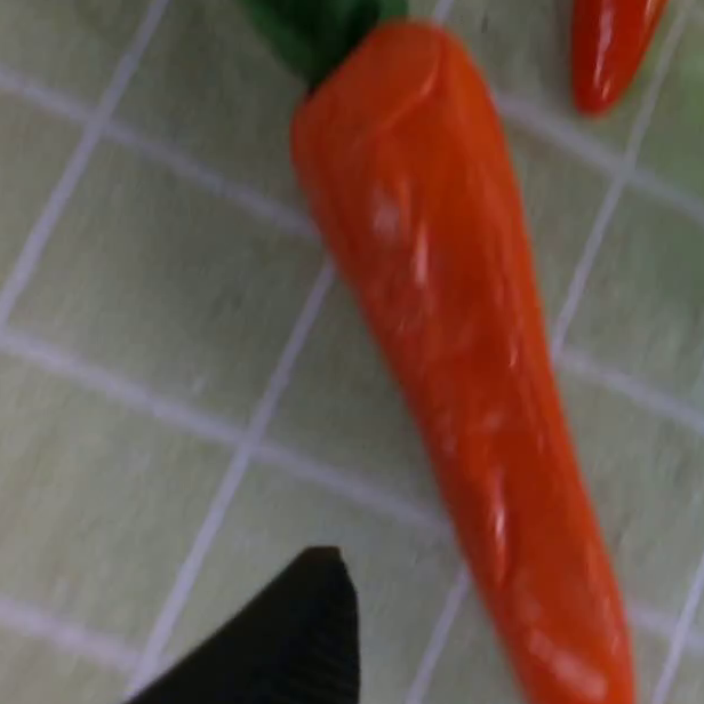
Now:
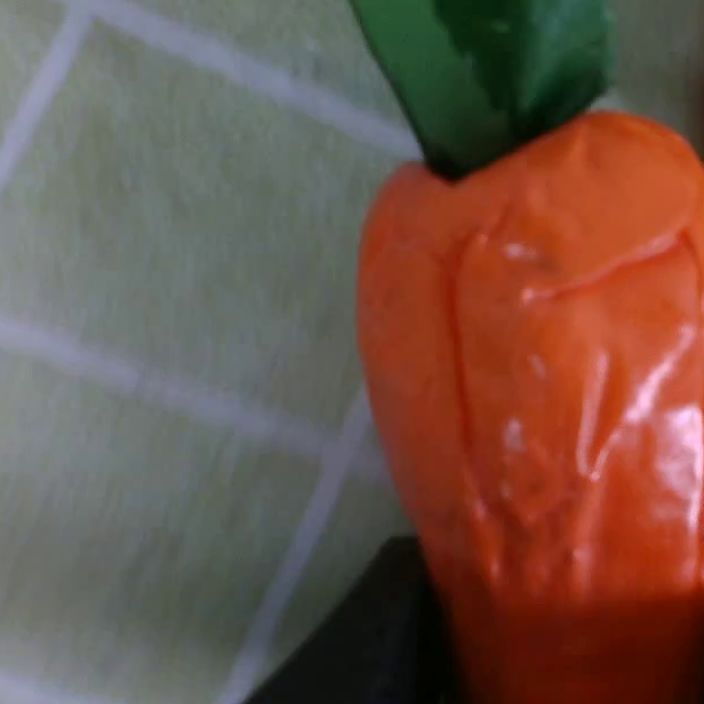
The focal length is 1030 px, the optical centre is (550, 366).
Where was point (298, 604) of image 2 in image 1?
[309, 341]
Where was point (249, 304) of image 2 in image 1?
[278, 160]
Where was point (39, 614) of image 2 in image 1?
[153, 338]
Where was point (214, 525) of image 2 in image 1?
[258, 291]
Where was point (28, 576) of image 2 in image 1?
[146, 315]
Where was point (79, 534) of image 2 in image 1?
[177, 291]
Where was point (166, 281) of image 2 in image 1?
[229, 144]
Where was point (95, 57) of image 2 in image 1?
[186, 9]
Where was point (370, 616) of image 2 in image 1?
on the gripper
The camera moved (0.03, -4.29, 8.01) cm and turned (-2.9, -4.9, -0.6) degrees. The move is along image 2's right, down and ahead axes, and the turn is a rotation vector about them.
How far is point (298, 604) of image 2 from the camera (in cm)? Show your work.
Same point in image 1: (309, 341)
Lens distortion: small
Corrected for the turn = (309, 341) rotated by (2.9, 4.9, 0.6) degrees = (400, 287)
Shift in y = 287 - 604 = -317 px
Pixels from centre = 287 - 366 = -79 px
Depth = (focal length · move down - pixels from centre · move ahead) / shift = (1030 · (-4.29) - (-79) · 8.01) / (-317) = (-4418.7 - (-632.79)) / (-317) = -3785.91 / (-317) = 11.9 cm
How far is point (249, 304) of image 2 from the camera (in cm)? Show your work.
Same point in image 1: (278, 160)
Lens distortion: small
Corrected for the turn = (278, 160) rotated by (2.9, 4.9, 0.6) degrees = (370, 107)
Shift in y = 107 - 304 = -197 px
Pixels from centre = 107 - 366 = -259 px
Depth = (focal length · move down - pixels from centre · move ahead) / shift = (1030 · (-4.29) - (-259) · 8.01) / (-197) = (-4418.7 - (-2074.59)) / (-197) = -2344.11 / (-197) = 11.9 cm
